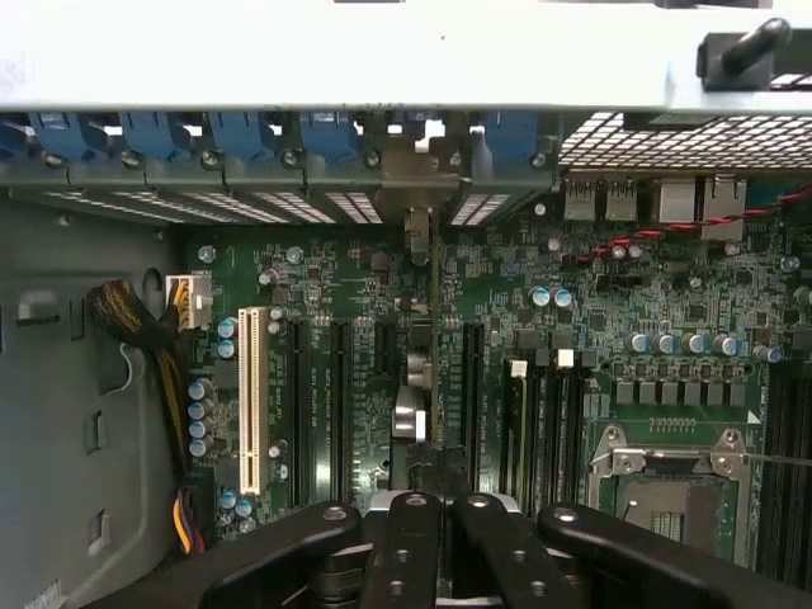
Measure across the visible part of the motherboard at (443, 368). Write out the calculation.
Real size ≈ 27.4 cm
Edge pixels: (191, 356), (771, 385)
Size in pixels = √((771 − 191)² + (385 − 356)²) = 581 px
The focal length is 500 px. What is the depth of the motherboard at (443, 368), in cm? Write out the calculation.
Depth = focal length × real size / size in pixels = 500 × 27.4 / 581 = 23.6 cm
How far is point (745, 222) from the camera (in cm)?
22.7
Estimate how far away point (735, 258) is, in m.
0.228
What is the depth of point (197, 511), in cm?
22.1
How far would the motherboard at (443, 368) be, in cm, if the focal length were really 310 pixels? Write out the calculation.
Depth = focal length × real size / size in pixels = 310 × 27.4 / 581 = 14.6 cm
